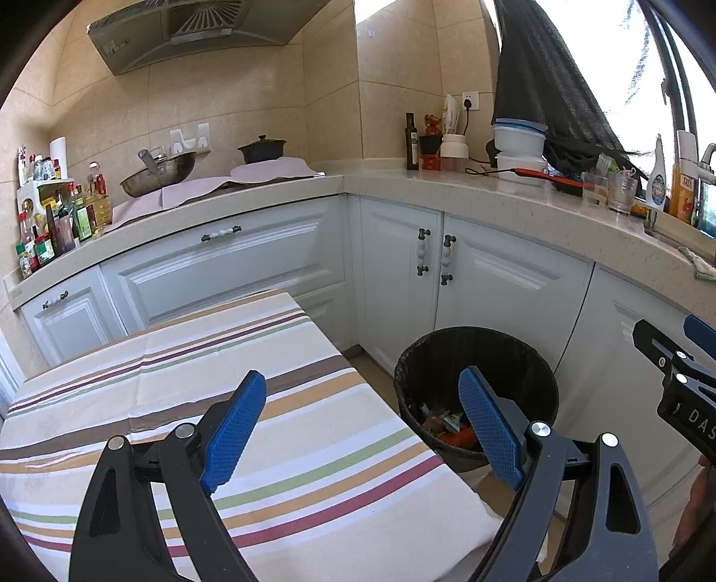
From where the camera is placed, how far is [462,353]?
1.619 feet

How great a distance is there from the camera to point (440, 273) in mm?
631

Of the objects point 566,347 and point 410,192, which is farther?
point 410,192

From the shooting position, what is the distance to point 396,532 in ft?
0.505

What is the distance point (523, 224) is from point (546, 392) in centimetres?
28.3

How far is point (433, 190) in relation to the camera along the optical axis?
0.530 metres

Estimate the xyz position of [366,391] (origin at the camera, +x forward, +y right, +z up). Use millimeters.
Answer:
(289, 6, -100)

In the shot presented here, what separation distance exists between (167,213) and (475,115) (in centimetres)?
114.6

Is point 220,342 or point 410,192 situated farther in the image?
point 410,192

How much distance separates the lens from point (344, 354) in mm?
1153

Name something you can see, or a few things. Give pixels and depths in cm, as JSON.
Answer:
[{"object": "wok", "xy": [157, 173], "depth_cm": 61.8}, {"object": "striped tablecloth", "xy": [179, 367], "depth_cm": 32.5}]

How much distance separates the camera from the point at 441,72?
0.877 meters

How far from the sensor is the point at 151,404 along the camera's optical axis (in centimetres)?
25.7

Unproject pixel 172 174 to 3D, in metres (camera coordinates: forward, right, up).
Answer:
(0.679, -0.624, 0.415)

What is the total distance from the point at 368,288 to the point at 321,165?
0.662m

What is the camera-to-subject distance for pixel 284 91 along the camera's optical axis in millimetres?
1014

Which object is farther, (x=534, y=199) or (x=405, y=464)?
(x=534, y=199)

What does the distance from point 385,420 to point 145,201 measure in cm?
90.3
